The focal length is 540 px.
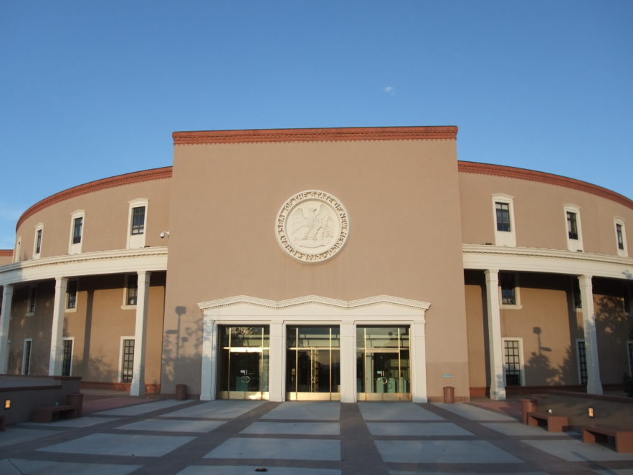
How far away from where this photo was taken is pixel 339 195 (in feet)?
83.7

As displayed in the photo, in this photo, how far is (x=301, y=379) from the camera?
951 inches

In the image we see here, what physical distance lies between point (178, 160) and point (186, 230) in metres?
3.61

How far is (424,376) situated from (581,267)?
9.92 metres

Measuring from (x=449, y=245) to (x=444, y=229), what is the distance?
2.58 ft

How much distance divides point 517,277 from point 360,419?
48.5 feet

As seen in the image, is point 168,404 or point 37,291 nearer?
point 168,404

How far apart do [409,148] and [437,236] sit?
447cm

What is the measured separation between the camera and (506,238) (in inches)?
1121

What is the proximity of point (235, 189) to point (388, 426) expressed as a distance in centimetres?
1413

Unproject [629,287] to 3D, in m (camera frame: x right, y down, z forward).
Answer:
(18.32, 2.95, 31.79)

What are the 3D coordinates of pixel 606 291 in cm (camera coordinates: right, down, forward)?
(1661, 308, 3100)

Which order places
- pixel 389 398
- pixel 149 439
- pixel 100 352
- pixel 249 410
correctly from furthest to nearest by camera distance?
pixel 100 352 → pixel 389 398 → pixel 249 410 → pixel 149 439

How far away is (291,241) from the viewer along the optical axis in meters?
25.0

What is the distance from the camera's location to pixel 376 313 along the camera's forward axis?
2401 cm

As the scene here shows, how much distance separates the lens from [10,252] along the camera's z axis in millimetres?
46531

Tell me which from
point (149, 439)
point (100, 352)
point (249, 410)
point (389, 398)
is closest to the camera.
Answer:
point (149, 439)

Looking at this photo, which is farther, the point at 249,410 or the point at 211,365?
the point at 211,365

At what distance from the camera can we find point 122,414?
18529 mm

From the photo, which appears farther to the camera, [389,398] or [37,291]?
[37,291]

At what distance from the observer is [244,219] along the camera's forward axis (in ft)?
84.1

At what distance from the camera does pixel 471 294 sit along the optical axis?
92.7 ft

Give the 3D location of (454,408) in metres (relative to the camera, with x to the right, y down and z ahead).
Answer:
(5.35, 6.66, 20.94)
